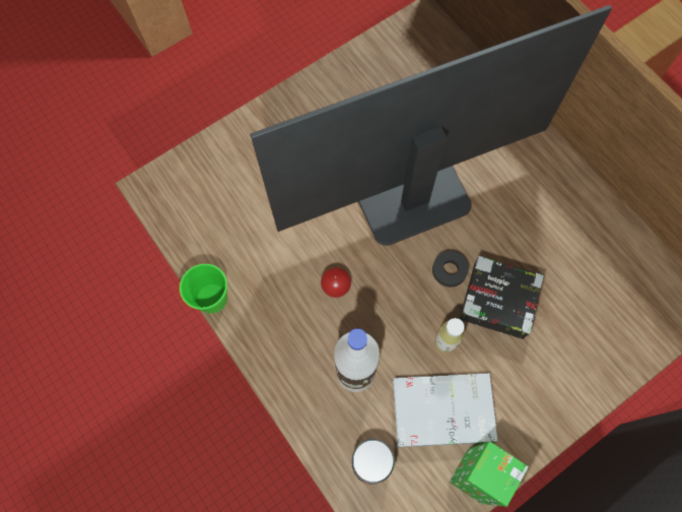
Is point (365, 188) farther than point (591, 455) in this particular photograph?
No

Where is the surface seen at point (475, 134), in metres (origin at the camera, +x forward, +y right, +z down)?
(1.243, 0.253, -0.228)

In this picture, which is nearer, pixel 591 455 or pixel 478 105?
pixel 478 105

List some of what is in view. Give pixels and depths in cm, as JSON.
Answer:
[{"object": "monitor", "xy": [415, 132], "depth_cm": 113.8}, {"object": "book", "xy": [445, 410], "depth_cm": 123.2}, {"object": "bottle", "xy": [356, 361], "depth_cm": 106.7}, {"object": "box", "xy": [501, 298], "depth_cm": 127.7}]

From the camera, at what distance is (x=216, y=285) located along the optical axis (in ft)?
4.417

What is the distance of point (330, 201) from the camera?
1260 millimetres

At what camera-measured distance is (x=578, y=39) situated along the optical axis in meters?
1.065

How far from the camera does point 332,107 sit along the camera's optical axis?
96.4 cm

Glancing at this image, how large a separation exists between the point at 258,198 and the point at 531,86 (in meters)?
0.598

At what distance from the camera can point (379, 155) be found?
1164mm

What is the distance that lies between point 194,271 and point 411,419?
50.0 centimetres

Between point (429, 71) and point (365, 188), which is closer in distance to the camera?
point (429, 71)

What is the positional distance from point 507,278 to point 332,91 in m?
0.581

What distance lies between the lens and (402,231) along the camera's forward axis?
54.12 inches

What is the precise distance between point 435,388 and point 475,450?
153mm

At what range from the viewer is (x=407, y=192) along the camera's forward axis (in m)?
1.317

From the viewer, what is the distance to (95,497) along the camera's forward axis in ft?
6.897

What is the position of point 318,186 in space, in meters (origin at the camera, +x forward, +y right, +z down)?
(1.179, -0.041, -0.124)
